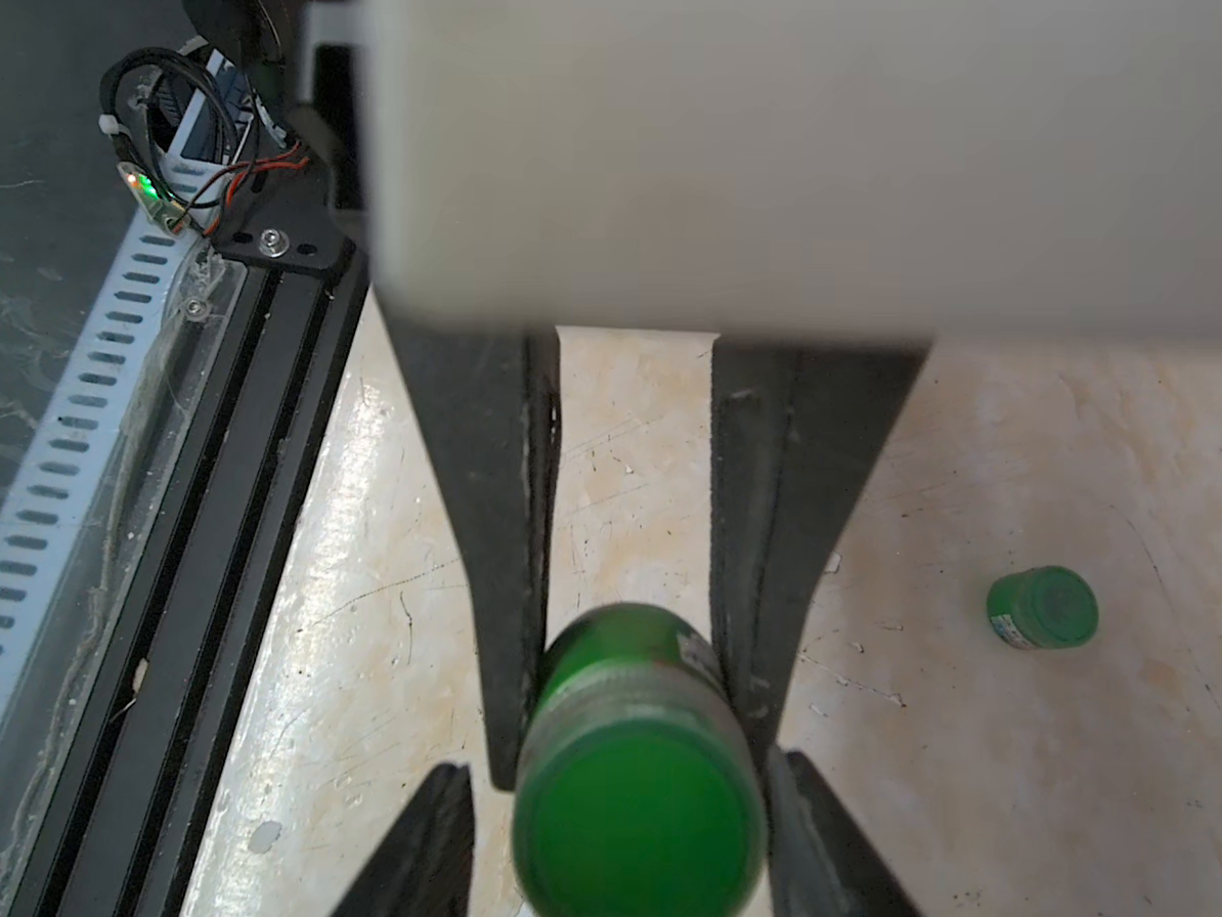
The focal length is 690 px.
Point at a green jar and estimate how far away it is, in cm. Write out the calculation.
Pixel: (642, 829)
Opposite edges: (518, 771), (760, 796)
Size in the image = √((760 − 518)² + (796 − 771)²) = 243 px
Real size ≈ 3.1 cm
Distance from the camera = focal length × real size ÷ size in the image = 690 × 3.1 ÷ 243 = 8.8 cm
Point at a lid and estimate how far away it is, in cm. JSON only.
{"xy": [1058, 599], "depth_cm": 31.1}
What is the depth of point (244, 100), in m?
0.402
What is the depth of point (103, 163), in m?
0.389
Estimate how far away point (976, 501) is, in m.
0.361
